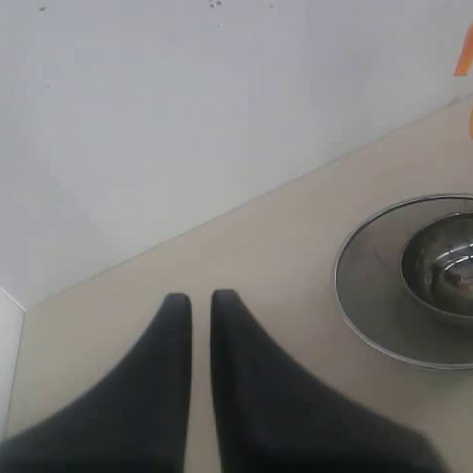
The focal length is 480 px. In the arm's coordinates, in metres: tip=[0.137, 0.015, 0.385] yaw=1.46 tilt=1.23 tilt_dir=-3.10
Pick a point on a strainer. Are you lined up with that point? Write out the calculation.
Strainer: pixel (444, 298)
Spot straight below the gripper: below the picture
Offset right in the picture ~ 0.111 m
Offset up in the picture ~ 0.240 m
Picture right, in the arm's axes = (cos(yaw), sin(yaw)) = (cos(1.46), sin(1.46)) = (0.111, 0.994)
Picture up, in the arm's axes = (-sin(yaw), cos(yaw)) = (-0.994, 0.111)
Move = offset right * picture right + offset up * picture up = 0.111 * (0.111, 0.994) + 0.240 * (-0.994, 0.111) = (-0.226, 0.137) m
Target = tip + move = (0.137, 0.015) + (-0.226, 0.137) = (-0.089, 0.152) m
Distance to move = sqrt((-0.226)**2 + 0.137**2) = 0.264 m
Lined up (within 0.02 m)? 0.264 >= 0.02, so no
